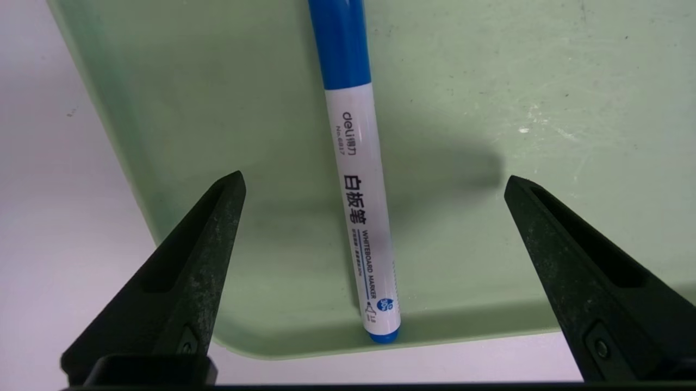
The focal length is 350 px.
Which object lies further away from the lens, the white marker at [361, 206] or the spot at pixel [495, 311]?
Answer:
The spot at pixel [495, 311].
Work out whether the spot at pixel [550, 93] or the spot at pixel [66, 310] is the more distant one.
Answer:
The spot at pixel [66, 310].
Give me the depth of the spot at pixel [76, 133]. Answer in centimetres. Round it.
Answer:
Approx. 13 centimeters.
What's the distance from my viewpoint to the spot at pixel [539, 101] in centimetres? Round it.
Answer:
Approx. 12 centimeters.
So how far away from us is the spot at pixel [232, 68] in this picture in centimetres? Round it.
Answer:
Approx. 12 centimeters.
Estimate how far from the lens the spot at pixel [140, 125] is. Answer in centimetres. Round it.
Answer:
Approx. 13 centimeters.
